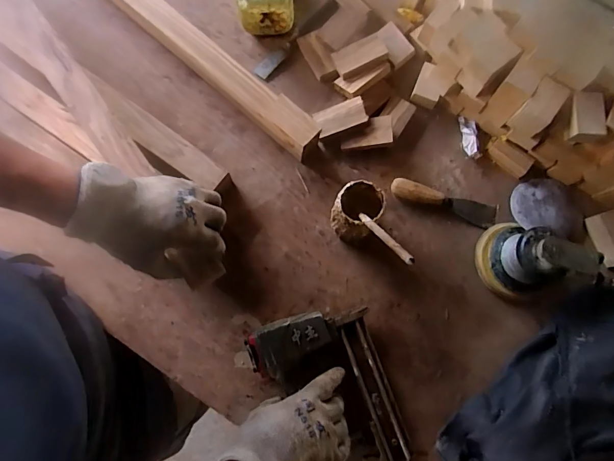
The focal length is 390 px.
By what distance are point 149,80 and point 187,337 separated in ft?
1.37

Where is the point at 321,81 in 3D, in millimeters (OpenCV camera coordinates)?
(24, -245, 636)

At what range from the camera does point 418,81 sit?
61.5 centimetres

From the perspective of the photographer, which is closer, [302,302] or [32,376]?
[32,376]

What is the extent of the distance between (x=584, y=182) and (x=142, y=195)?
638mm

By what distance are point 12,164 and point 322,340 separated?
0.38 m

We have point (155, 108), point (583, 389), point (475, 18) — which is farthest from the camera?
point (155, 108)

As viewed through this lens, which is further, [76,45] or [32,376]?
[76,45]

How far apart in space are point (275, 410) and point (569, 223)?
51.0cm

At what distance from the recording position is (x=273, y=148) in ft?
2.02

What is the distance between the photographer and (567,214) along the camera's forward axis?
0.59 m

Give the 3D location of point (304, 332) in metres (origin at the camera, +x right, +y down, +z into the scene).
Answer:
(-0.003, 0.133, 0.501)

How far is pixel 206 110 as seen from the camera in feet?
2.09

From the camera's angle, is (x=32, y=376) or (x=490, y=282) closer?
(x=32, y=376)

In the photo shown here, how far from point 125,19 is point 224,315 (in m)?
0.52

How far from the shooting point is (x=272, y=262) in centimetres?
57.8

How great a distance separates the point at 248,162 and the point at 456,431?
1.601ft

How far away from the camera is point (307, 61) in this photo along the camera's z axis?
0.64 m

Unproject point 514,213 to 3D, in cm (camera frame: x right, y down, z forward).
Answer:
(31.8, -2.5, 59.3)

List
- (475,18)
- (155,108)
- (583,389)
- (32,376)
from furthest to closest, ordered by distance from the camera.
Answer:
(155,108) → (475,18) → (583,389) → (32,376)

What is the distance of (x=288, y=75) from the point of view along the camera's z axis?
64.3cm

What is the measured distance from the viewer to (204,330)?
0.55 metres

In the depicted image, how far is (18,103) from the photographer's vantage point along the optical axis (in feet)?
1.86
